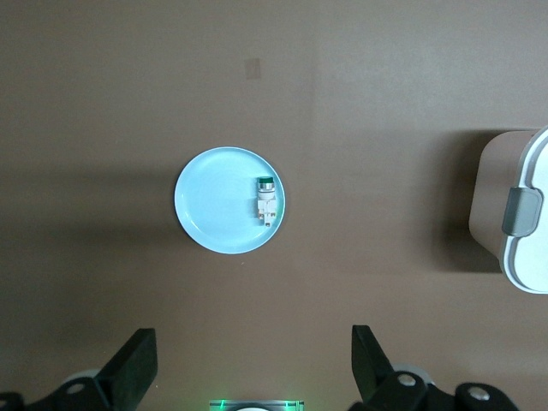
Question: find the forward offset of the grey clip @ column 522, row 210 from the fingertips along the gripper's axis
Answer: That'd be 26.6 cm.

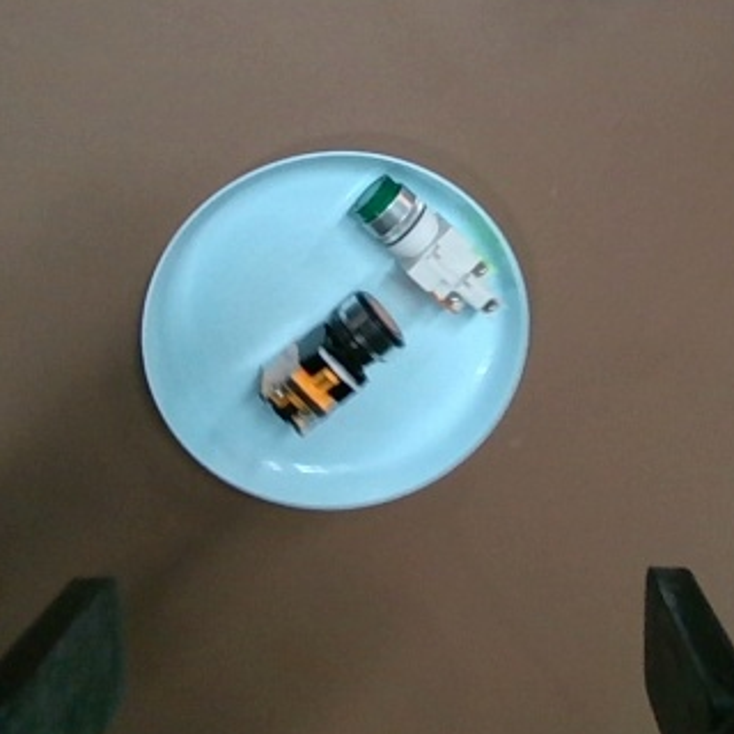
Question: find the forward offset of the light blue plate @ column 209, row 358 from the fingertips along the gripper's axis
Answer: That'd be 27.1 cm.

